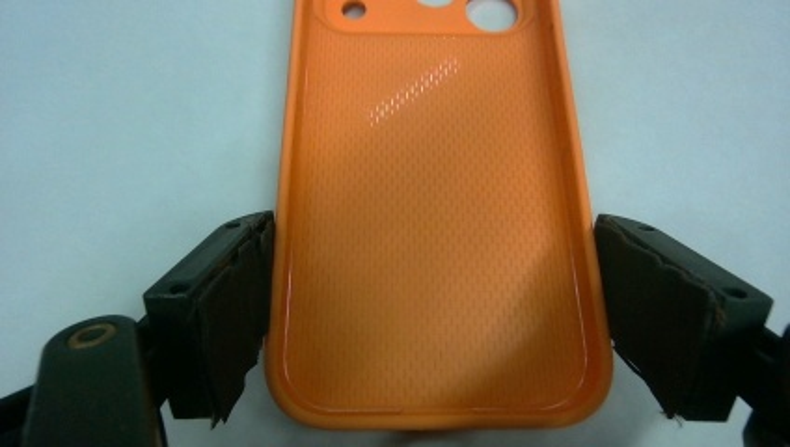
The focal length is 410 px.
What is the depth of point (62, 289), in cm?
10.7
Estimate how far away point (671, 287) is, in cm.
6.6
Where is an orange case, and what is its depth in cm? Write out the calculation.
Position in the image: (436, 332)
Endpoints: (278, 214), (589, 214)
Apparent size = 589 - 278 = 311 px
Actual size ≈ 7.0 cm
Distance from the camera = focal length · actual size / apparent size = 410 · 7.0 / 311 = 9.2 cm
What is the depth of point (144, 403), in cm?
4.9
